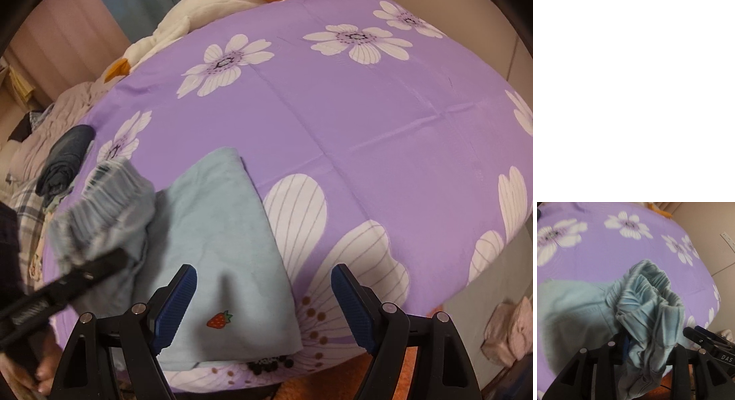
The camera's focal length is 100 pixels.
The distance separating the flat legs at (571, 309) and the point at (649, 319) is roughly 118 millimetres.
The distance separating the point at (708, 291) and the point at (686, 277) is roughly 223 millimetres.
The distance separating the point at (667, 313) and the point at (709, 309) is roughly 405 millimetres.
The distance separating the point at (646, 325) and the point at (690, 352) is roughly 49 millimetres.
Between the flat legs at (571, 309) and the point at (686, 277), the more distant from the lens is the point at (686, 277).
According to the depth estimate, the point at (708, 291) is 411 millimetres from the camera.
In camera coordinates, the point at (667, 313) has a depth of 73 millimetres.
